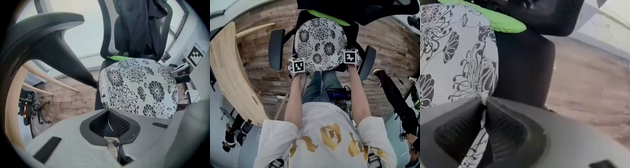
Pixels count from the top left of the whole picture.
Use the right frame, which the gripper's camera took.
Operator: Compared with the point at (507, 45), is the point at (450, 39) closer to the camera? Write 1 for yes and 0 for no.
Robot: 1
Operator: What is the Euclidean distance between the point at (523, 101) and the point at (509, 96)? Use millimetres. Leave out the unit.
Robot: 27
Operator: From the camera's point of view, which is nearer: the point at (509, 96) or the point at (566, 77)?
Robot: point at (509, 96)
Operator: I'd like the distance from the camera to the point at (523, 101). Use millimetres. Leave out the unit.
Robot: 202
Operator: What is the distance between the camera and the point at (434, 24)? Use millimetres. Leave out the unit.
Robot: 151
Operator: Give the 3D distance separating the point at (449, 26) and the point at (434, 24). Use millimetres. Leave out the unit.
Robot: 44
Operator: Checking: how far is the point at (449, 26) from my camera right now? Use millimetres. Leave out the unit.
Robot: 154
